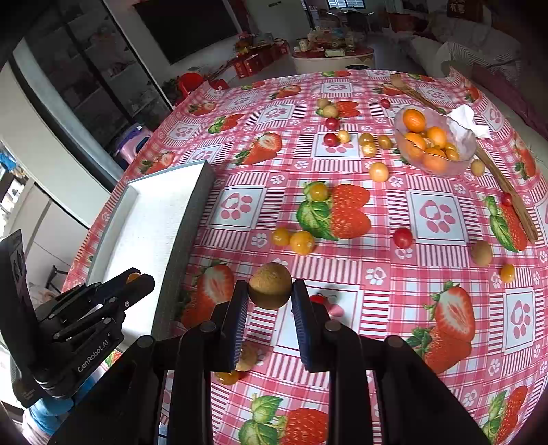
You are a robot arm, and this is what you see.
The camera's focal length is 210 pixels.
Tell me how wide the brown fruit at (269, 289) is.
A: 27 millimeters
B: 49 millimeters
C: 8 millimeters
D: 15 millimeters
A
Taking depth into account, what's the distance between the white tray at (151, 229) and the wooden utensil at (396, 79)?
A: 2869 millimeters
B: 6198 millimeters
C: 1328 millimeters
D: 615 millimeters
D
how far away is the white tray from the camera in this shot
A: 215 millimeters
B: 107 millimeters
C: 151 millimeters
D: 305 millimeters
D
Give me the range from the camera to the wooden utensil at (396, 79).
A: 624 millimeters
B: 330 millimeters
B
